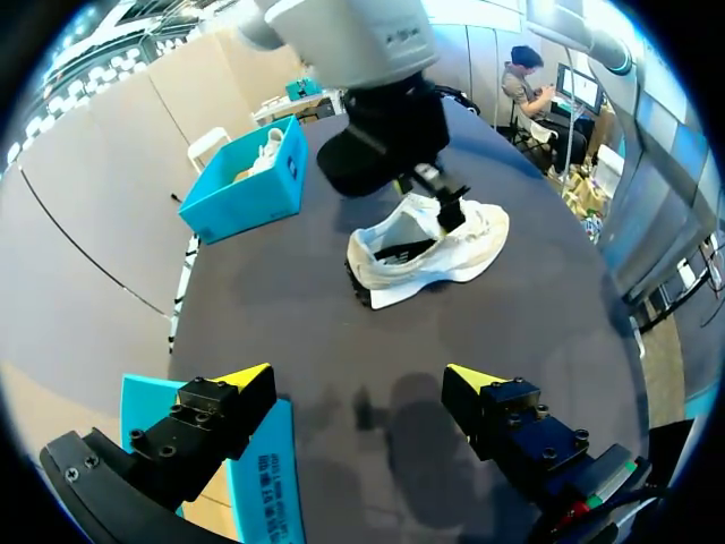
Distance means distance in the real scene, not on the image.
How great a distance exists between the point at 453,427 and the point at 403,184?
327 mm

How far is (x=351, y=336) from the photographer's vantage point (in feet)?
1.174

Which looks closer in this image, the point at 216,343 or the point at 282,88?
the point at 216,343

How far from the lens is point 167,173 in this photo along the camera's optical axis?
4.837 feet

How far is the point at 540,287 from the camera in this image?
0.321 m

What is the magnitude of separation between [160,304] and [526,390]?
6.398 feet

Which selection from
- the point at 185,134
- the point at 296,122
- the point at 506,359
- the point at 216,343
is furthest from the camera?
the point at 185,134

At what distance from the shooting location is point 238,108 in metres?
1.871

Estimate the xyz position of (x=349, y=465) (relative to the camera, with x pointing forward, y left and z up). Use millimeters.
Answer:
(254, 15, -255)

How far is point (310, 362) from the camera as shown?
348 millimetres

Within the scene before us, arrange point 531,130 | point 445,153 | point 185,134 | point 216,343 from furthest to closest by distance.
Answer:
1. point 185,134
2. point 531,130
3. point 445,153
4. point 216,343

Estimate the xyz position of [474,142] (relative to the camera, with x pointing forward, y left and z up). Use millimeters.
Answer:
(574, -340, 405)

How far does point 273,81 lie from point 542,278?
270.9cm

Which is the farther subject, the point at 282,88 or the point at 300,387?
the point at 282,88

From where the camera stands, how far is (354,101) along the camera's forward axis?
14.8 cm

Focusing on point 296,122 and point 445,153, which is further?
point 296,122

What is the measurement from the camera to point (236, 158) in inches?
28.05

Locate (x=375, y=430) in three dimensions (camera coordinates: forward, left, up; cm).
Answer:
(27.6, -2.1, -20.5)

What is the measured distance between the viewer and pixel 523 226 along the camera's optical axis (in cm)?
39.1

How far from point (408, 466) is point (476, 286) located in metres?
0.289

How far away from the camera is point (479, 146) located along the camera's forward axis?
557 mm

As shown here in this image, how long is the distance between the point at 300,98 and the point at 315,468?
2181 mm

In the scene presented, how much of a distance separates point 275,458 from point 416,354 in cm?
24.3
